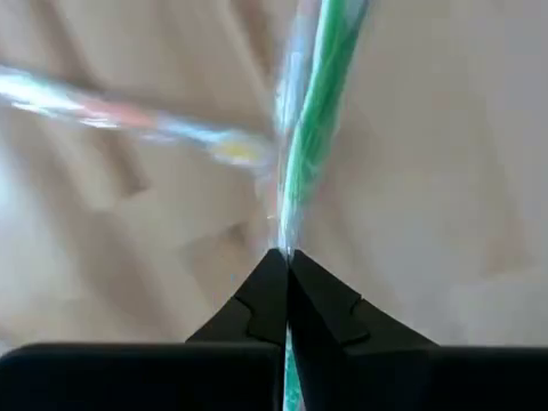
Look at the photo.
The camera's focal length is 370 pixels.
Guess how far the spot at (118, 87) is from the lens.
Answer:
It's roughly 20.8cm from the lens.
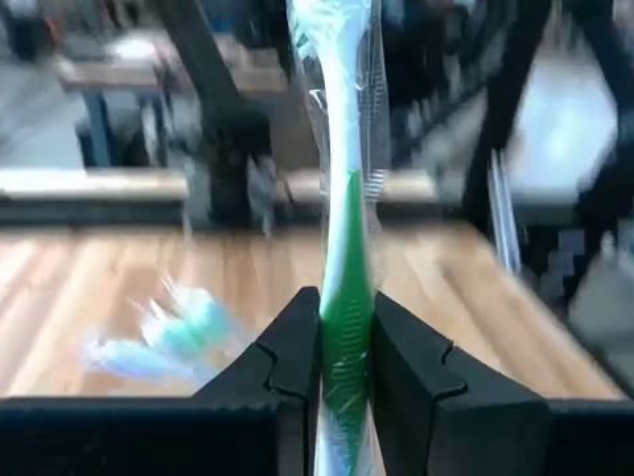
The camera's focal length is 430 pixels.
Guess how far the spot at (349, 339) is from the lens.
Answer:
It's roughly 8.9cm from the lens.
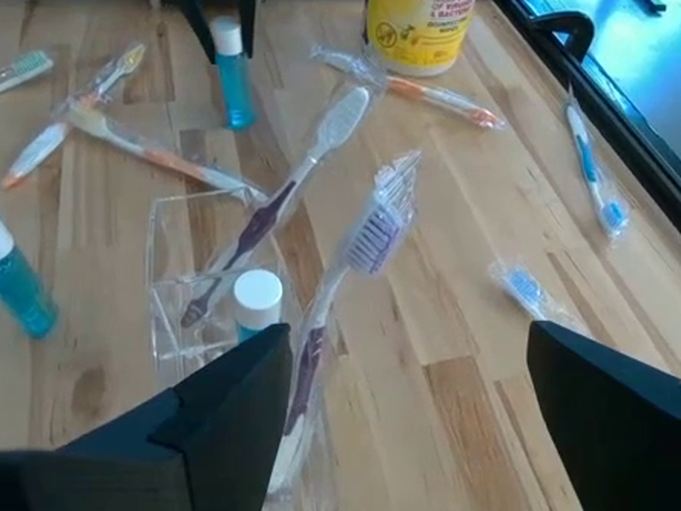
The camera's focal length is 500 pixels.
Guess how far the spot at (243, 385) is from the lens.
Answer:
It's roughly 7.6cm from the lens.
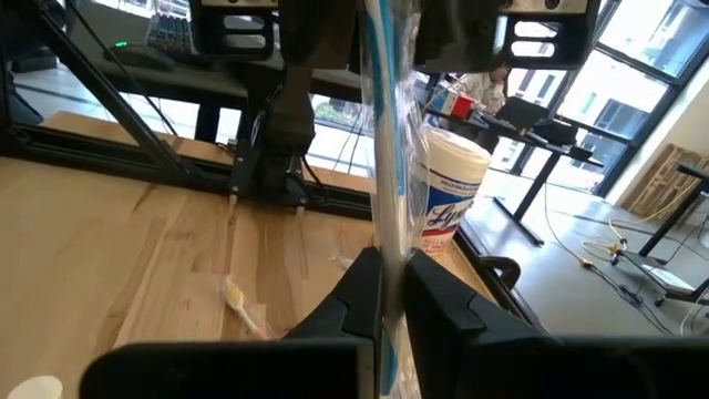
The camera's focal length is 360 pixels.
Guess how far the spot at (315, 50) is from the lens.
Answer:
It's roughly 14.4cm from the lens.
